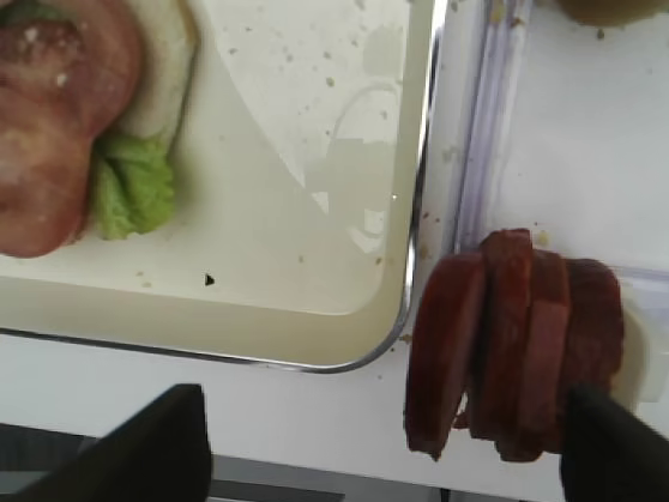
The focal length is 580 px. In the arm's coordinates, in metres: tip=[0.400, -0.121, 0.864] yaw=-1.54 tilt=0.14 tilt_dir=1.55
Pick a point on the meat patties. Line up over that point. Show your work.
Meat patties: pixel (517, 348)
Spot straight below the gripper: (396, 385)
Error right in the image ≈ 0.028 m
Error up in the image ≈ 0.002 m
Image right, in the arm's axes = (cos(yaw), sin(yaw)) = (cos(-1.54), sin(-1.54)) = (0.031, -1.000)
Image up, in the arm's axes = (-sin(yaw), cos(yaw)) = (1.000, 0.031)
Move = error right × image right + error up × image up = 0.028 × (0.031, -1.000) + 0.002 × (1.000, 0.031) = (0.003, -0.028) m
Target = tip + move = (0.400, -0.121) + (0.003, -0.028) = (0.403, -0.149) m
Distance to move = √(0.003² + (-0.028)²) = 0.028 m
Lined up already (within 0.02 m)? 0.028 ≥ 0.02, so no
